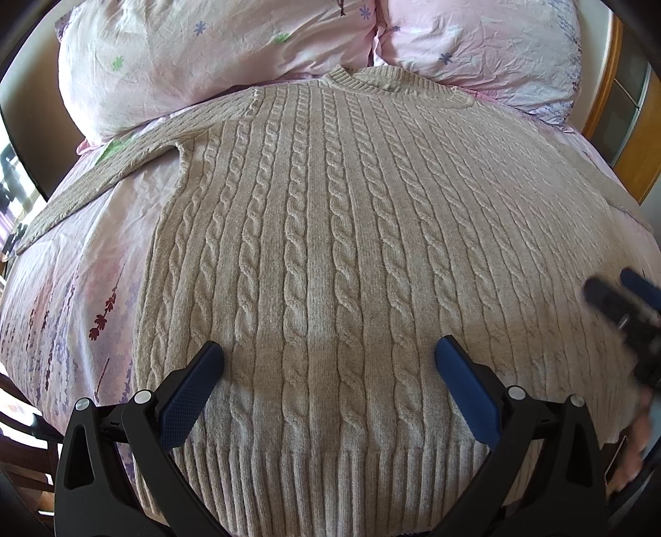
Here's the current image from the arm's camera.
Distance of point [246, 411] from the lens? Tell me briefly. Looking through the camera, point [246, 411] is about 94 mm away.
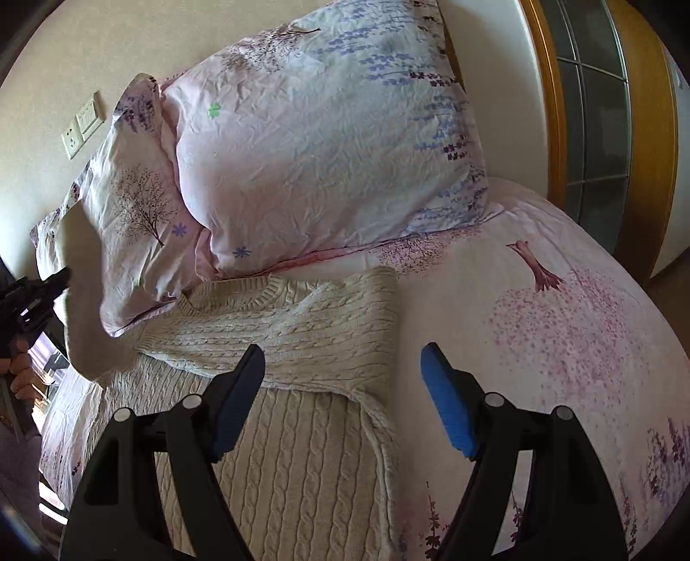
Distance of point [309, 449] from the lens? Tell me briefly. Looking through the camera, point [309, 449] is about 179 mm away.
